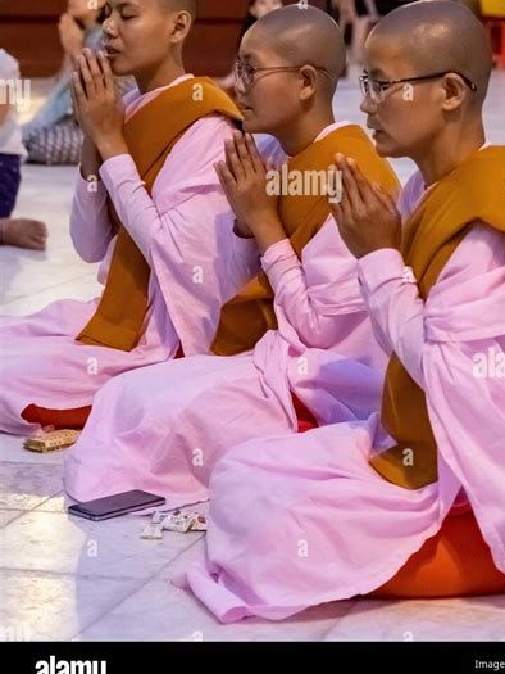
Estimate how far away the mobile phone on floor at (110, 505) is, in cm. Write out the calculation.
Opposite edges: (72, 515), (160, 496)
True span ≈ 20.4 cm
Span in the image = √((160 - 72)² + (515 - 496)²) = 90 px
Focal length ≈ 1760 px
Distance from the camera = focal length · true span / span in the image = 1760 · 20.4 / 90 = 398.9 cm
